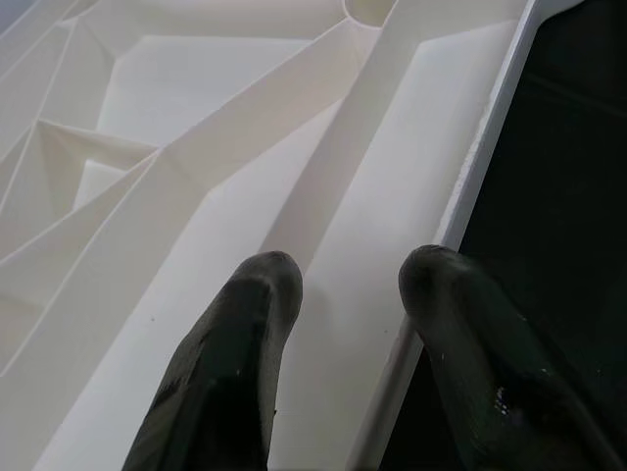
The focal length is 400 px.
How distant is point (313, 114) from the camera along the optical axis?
17.5 centimetres

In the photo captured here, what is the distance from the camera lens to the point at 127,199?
0.160 meters

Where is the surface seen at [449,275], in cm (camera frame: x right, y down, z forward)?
(2.6, 0.8, 8.0)

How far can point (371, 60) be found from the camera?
16.4 centimetres

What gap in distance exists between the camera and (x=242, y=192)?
6.61 inches

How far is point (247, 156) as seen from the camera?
0.572 feet

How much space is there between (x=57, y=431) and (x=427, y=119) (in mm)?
186

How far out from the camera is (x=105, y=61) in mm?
252

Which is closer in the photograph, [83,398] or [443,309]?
[443,309]

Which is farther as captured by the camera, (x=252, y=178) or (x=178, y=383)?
(x=252, y=178)

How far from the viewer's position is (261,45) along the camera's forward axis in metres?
0.212

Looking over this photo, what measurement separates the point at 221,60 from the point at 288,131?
0.085 meters

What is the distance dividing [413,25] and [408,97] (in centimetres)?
3.3

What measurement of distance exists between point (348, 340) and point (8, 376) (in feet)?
0.384

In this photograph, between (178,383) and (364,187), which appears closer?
(178,383)

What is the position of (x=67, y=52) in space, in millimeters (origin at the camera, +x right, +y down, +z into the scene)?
(-149, -108, 235)

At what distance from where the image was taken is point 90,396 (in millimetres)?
153

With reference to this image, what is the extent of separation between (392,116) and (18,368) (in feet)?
0.556

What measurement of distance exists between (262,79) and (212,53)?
0.281 feet

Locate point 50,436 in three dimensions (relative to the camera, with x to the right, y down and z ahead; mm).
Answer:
(-101, 76, 149)

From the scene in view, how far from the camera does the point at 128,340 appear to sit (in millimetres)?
160
